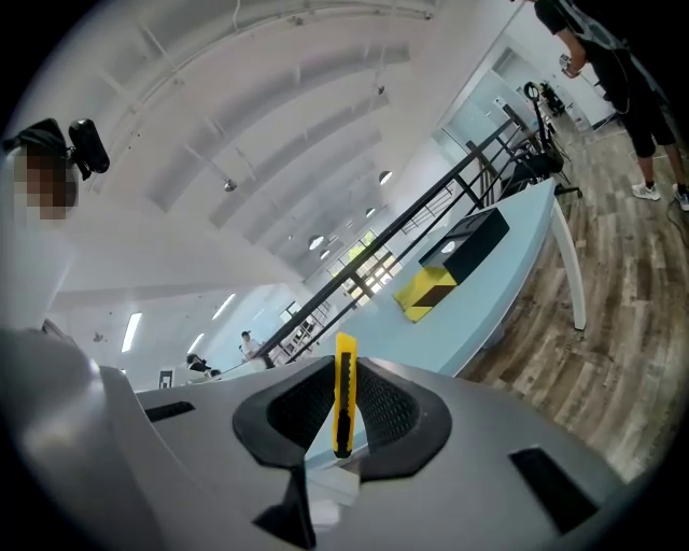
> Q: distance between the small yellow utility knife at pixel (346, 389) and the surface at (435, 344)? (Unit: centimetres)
Roughly 29.5 cm in a straight line.
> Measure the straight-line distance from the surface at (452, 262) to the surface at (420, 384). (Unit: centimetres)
My estimate is 42.5 cm.
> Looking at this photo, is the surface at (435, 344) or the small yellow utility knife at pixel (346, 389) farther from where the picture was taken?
the surface at (435, 344)
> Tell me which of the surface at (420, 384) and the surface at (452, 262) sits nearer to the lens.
The surface at (420, 384) is the nearer one.
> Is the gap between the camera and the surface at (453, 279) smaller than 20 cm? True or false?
False.
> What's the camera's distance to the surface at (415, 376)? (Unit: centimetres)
About 7.2 cm from the camera.
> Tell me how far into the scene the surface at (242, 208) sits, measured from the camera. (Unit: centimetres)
It's 305.6 cm away.
